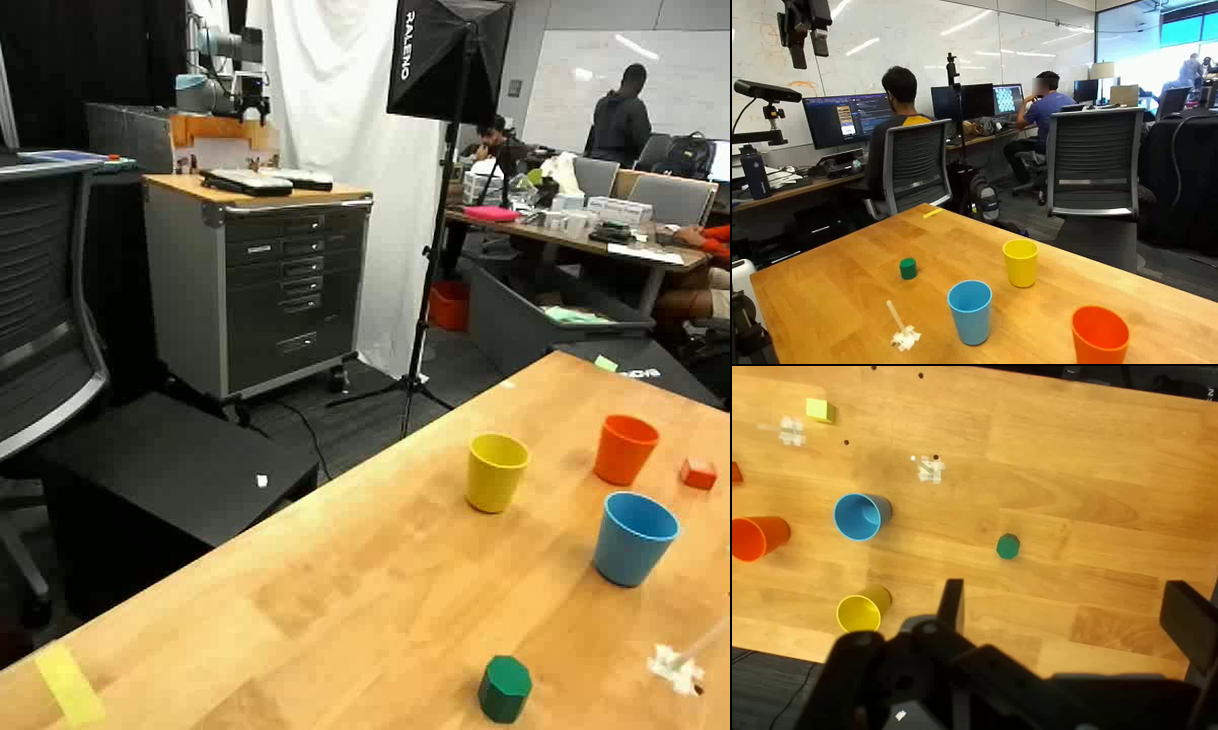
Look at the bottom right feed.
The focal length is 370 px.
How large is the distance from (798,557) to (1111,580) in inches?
23.23

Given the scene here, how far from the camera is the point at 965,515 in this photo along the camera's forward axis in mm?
666

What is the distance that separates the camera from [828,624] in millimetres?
758

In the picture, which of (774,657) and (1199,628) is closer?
(1199,628)

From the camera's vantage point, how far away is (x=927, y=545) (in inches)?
27.12

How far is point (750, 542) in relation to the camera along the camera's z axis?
686 mm

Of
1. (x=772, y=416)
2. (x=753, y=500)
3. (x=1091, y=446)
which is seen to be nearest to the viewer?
(x=1091, y=446)

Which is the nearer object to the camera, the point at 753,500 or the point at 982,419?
the point at 982,419

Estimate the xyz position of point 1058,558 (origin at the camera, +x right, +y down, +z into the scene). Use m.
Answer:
(0.151, 0.019, 0.664)

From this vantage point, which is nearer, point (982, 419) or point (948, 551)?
point (982, 419)

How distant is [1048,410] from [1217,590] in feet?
3.887

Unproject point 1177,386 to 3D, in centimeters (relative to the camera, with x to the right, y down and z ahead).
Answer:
(65.5, -52.3, 117.7)

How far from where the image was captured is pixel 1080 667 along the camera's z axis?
71.0cm

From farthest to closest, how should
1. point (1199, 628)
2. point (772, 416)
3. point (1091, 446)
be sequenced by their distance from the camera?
point (772, 416) → point (1091, 446) → point (1199, 628)

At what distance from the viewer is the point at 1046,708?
7.4cm

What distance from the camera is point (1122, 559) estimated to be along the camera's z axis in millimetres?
650

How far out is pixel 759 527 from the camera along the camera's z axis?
63.0cm

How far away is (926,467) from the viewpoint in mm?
653

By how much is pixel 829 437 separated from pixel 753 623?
0.417 metres

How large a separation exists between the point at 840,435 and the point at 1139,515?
53.6cm

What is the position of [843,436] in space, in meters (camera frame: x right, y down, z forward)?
(-0.228, -0.194, 0.659)

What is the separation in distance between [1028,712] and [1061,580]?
24.33 inches

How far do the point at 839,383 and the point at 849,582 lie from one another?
1.169ft
